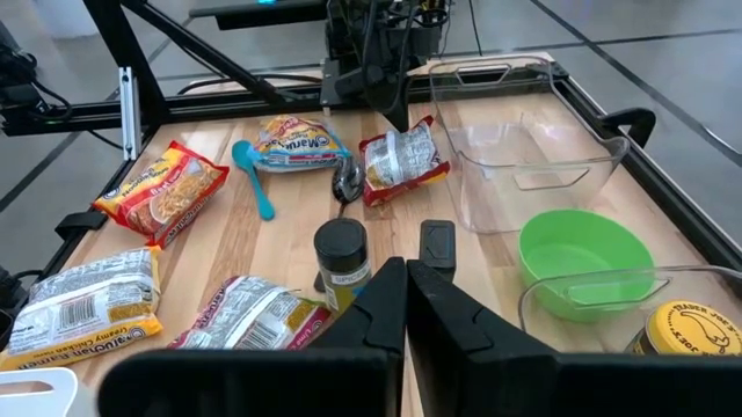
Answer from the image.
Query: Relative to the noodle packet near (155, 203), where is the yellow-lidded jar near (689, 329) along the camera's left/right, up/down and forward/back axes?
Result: Right 455mm; down 81mm; back 232mm.
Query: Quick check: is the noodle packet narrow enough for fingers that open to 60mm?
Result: No.
